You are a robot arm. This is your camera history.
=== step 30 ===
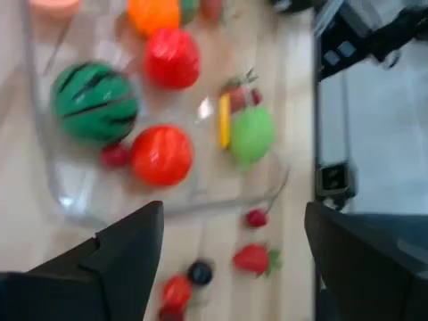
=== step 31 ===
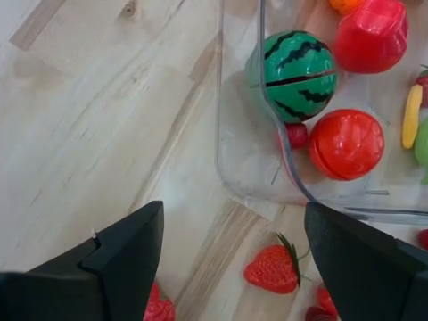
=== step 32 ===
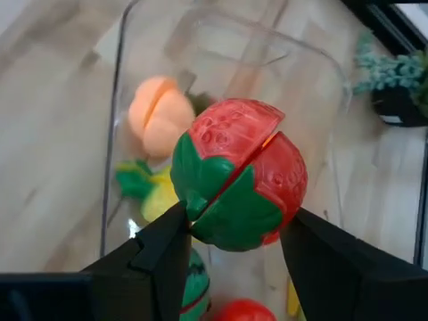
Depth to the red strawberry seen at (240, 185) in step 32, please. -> ~3.2 inches
